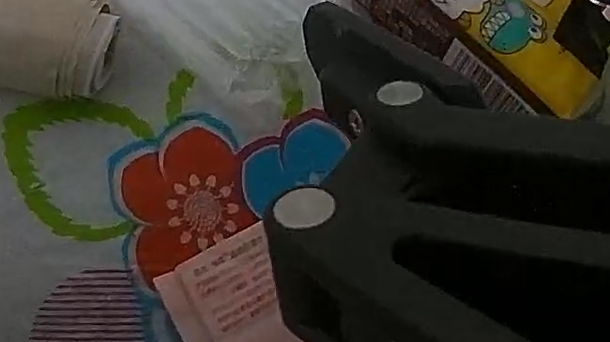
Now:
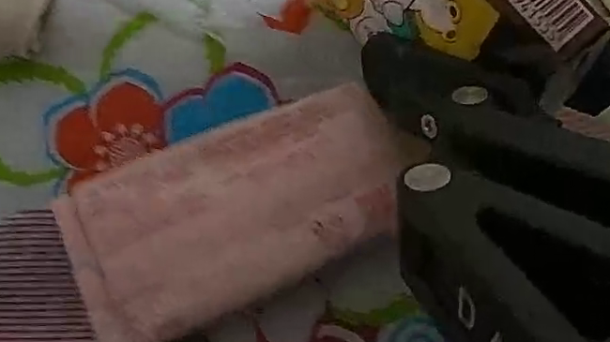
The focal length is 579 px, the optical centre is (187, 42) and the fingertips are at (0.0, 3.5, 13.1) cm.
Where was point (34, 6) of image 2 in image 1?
[95, 37]
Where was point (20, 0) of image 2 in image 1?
[78, 29]
